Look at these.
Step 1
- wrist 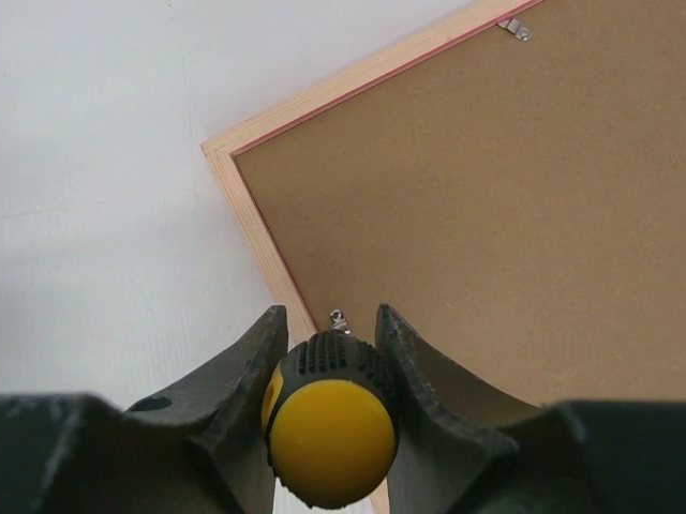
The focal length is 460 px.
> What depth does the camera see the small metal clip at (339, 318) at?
The small metal clip at (339, 318) sits 27.7 centimetres from the camera.
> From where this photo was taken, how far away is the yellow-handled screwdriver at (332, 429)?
The yellow-handled screwdriver at (332, 429) has a depth from the camera of 8.9 centimetres.
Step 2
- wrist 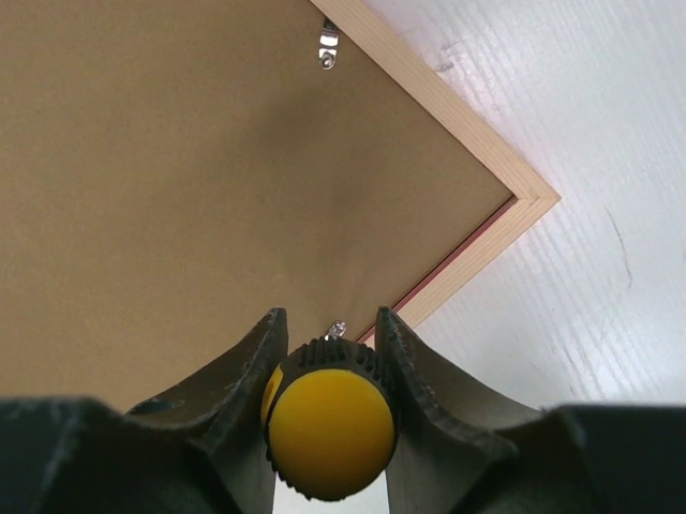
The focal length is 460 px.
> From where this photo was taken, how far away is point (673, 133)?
The depth of point (673, 133) is 21.8 centimetres.
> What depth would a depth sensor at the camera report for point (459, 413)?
The range from the camera to point (459, 413) is 6.7 centimetres.
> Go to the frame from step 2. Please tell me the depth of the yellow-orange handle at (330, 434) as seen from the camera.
The distance between the camera and the yellow-orange handle at (330, 434) comes out to 8.8 centimetres.
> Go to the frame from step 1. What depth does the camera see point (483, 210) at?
The depth of point (483, 210) is 27.7 centimetres.
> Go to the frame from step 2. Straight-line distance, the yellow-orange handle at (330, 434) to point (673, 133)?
Point (673, 133) lies at a distance from the yellow-orange handle at (330, 434) of about 22.5 centimetres.
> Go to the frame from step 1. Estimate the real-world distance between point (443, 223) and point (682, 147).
Going straight from point (443, 223) to point (682, 147) covers 14.8 centimetres.
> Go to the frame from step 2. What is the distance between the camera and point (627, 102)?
The z-distance from the camera to point (627, 102) is 21.5 centimetres.
